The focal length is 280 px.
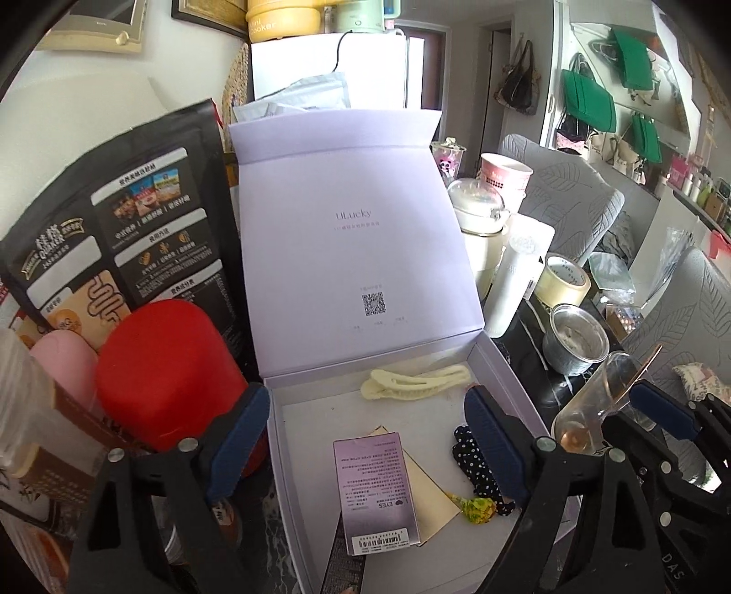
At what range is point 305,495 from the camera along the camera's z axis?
205 mm

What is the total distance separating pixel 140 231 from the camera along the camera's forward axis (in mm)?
160

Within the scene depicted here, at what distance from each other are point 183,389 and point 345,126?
0.905 feet

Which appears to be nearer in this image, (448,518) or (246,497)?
(448,518)

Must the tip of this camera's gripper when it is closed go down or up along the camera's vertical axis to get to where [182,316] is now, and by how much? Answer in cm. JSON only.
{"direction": "up", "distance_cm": 3.0}

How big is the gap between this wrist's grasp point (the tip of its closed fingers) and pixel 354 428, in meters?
0.15

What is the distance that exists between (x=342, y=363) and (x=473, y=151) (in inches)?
119.47

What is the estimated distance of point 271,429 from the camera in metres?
0.20

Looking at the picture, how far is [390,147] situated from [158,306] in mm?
283

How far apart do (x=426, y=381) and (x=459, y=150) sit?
0.57m

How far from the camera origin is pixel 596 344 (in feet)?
0.90

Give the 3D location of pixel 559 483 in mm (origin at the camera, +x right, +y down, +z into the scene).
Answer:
(51, 46, 50)

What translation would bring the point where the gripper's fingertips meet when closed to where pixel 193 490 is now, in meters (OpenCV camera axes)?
(-0.044, 0.012, -0.080)

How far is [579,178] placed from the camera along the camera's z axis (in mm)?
456

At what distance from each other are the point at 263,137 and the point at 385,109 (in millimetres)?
129

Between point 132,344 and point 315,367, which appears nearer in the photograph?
point 132,344

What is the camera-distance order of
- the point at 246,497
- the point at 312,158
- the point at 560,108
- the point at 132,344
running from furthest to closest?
the point at 560,108, the point at 312,158, the point at 246,497, the point at 132,344

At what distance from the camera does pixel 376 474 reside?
0.17 metres

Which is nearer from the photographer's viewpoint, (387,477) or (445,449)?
(387,477)

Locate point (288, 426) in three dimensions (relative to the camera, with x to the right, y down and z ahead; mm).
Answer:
(-74, 115, 252)

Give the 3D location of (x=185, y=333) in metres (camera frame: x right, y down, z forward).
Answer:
(-0.108, 0.014, 0.144)

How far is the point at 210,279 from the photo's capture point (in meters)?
0.22

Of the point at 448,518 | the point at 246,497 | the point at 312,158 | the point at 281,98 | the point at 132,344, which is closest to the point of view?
the point at 132,344

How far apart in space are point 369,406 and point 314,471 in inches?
3.37

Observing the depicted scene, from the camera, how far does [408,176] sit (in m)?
0.28

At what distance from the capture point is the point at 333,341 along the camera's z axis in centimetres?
24.2

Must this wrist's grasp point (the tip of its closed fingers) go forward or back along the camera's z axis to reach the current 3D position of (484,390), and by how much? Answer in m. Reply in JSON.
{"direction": "back", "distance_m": 0.028}
